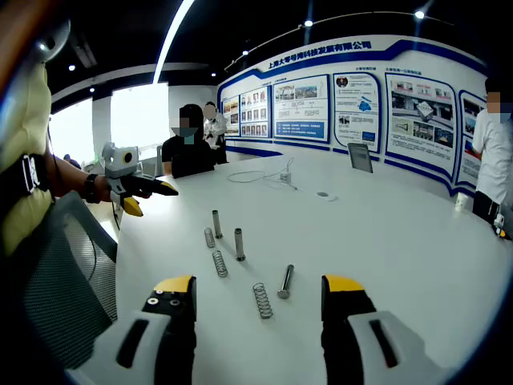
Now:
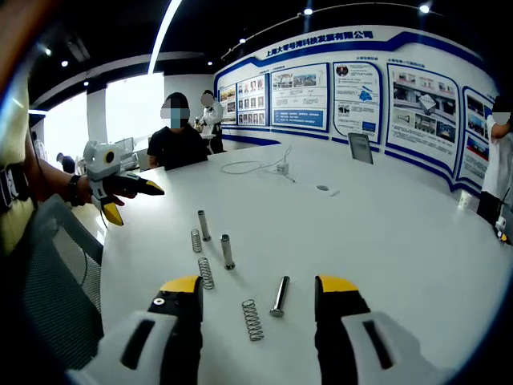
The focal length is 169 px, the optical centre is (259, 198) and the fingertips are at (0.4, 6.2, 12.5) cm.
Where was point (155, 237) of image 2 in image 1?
[168, 235]
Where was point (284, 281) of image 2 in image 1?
[289, 268]
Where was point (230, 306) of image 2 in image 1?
[242, 290]
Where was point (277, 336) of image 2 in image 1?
[284, 315]
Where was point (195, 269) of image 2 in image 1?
[208, 261]
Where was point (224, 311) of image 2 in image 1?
[235, 295]
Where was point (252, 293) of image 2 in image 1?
[261, 280]
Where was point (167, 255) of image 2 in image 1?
[182, 250]
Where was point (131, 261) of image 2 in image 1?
[145, 256]
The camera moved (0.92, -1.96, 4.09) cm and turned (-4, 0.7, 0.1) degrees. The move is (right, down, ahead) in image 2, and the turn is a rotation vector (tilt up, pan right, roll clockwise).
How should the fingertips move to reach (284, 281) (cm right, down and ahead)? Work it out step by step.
In image 1: (289, 268)
Lens distortion: small
With the camera's turn undone = (289, 268) rotated by (4, -0.7, -0.1) degrees = (286, 254)
Disparity in y = 254 - 281 = -27 px
Pixels from centre = 254 - 198 = 56 px
Depth = (focal length * move down - pixels from centre * move ahead) / disparity = (169 * (-1.96) - 56 * 4.09) / (-27) = (-331.24 - 229.04) / (-27) = -560.28 / (-27) = 20.8 cm
Right of the camera ~ 3.3 cm
Down from the camera ~ 11.3 cm
Offset = (right, down, depth) - fingertips = (3.3, 11.3, 20.8) - (0.4, 6.2, 12.5) = (2.9, 5.1, 8.3) cm
Between the fingers? no
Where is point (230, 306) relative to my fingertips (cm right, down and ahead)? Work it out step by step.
In image 1: (242, 290)
Lens distortion: too large to triangulate
Depth ~ 17.4 cm
Right of the camera ~ -3.6 cm
Down from the camera ~ 13.3 cm
Offset = (right, down, depth) - fingertips = (-3.6, 13.3, 17.4) - (0.4, 6.2, 12.5) = (-4.0, 7.1, 4.9) cm
Between the fingers? no
